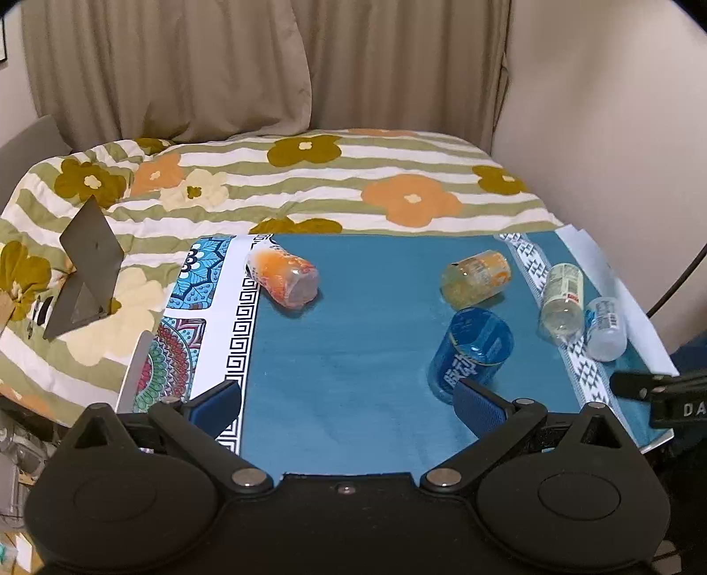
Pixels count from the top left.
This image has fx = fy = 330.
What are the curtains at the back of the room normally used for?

Blocking light and giving privacy

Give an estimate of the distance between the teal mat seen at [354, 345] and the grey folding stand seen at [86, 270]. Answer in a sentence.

The actual distance between the teal mat seen at [354, 345] and the grey folding stand seen at [86, 270] is close to 0.711m.

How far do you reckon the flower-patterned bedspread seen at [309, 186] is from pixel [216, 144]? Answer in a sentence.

The estimated distance from pixel [216, 144] to the flower-patterned bedspread seen at [309, 186] is 0.565m.

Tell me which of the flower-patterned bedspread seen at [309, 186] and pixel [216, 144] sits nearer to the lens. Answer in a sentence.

In this photo, of the flower-patterned bedspread seen at [309, 186] and pixel [216, 144], the one closer to the camera is the flower-patterned bedspread seen at [309, 186].

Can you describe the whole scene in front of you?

Several cup-like or bottle-like containers lie on a blue surface with patterned borders, and black gripper fingers reach in from the bottom. Behind it is a bed with a striped, flowered cover, and beige curtains hang at the back. A grey folded panel stands on the bed to the left.

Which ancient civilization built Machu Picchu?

The Inca

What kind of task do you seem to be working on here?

Handling or sorting containers on a table

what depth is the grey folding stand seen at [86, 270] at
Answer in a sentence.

The range from the camera to the grey folding stand seen at [86, 270] is 0.630m.

